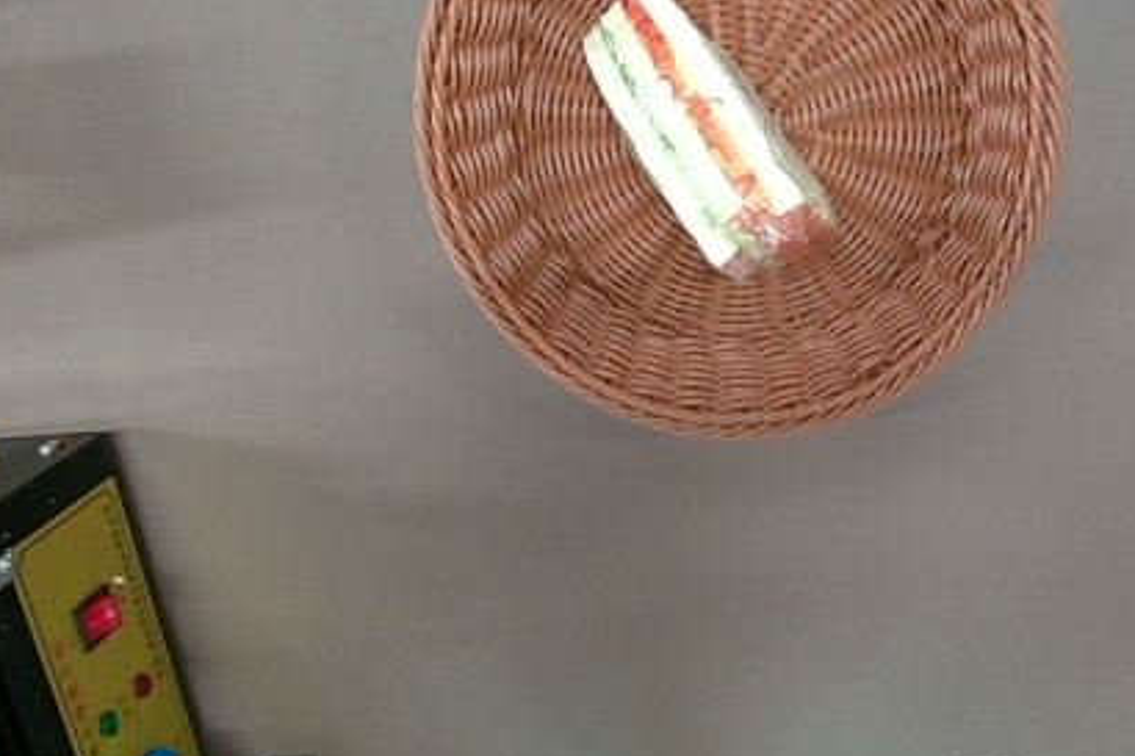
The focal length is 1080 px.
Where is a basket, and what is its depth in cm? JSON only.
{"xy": [499, 228], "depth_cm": 52.3}
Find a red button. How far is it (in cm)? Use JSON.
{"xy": [101, 616], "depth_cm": 57.4}
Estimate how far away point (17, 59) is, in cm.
52.9
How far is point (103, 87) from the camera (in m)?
0.533
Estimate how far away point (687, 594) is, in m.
0.631
